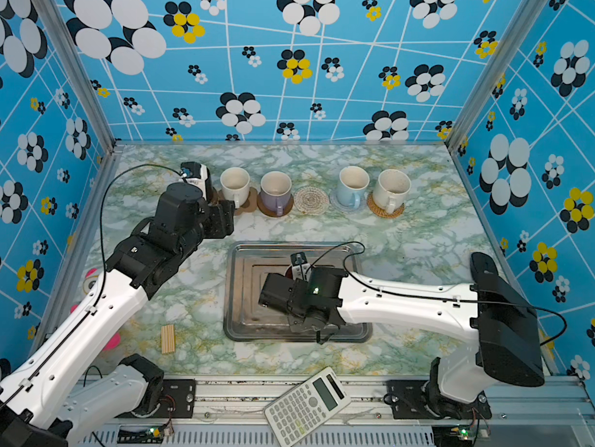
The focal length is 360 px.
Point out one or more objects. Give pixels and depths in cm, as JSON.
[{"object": "multicolour woven round coaster", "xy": [309, 200], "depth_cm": 107.3}, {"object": "tan wicker round coaster", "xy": [371, 204], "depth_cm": 106.3}, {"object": "aluminium front frame rail", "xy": [231, 417], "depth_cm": 73.8}, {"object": "white scientific calculator", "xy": [314, 400], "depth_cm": 73.9}, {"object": "small wooden block", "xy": [167, 332], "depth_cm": 82.7}]
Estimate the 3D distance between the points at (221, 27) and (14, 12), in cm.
47.4
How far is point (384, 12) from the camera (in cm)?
93.0
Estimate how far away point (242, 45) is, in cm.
100.7
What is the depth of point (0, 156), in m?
0.756
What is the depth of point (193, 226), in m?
0.572
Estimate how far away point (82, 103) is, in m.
1.096
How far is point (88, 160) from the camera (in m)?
1.150
